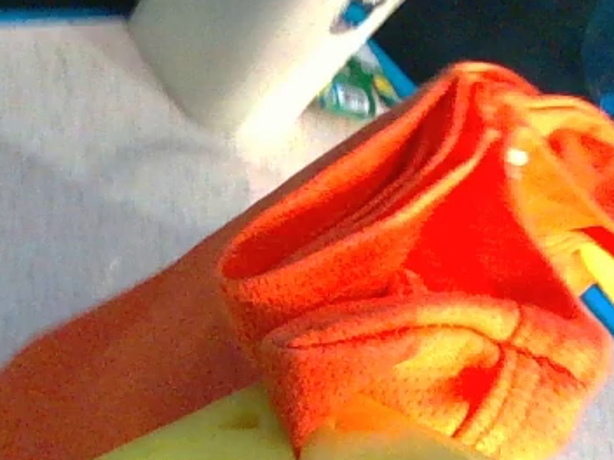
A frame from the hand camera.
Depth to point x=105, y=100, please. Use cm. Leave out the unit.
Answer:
42.1
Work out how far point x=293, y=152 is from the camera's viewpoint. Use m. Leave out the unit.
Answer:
0.515
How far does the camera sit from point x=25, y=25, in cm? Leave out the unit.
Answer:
41.8
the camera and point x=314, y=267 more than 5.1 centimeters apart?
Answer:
Yes.
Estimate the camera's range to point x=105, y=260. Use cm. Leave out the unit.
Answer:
34.7
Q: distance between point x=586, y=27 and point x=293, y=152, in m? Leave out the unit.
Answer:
0.348
